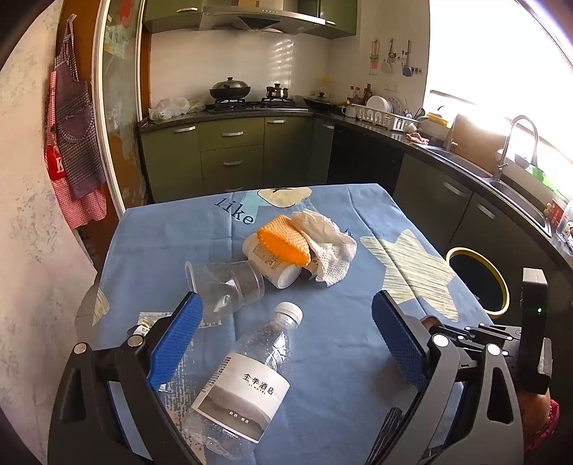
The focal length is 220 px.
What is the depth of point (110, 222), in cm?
83.1
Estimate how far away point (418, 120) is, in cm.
115.4
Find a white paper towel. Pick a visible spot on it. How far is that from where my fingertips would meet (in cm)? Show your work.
Where the fingertips would meet: pixel (283, 293), depth ~ 13.1 cm
White paper towel: pixel (333, 247), depth ~ 31.6 cm
Ahead = object depth - fingertip depth = 31.6 - 13.1 = 18.5 cm
Right of the fingertips ~ 7.2 cm
Down from the fingertips ~ -1.8 cm
Total distance = sqrt(ahead**2 + right**2 + down**2) = sqrt(18.5**2 + 7.2**2 + (-1.8)**2) = 19.9 cm
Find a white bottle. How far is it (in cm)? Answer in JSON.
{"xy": [231, 412], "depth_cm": 12.2}
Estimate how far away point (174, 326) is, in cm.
8.0
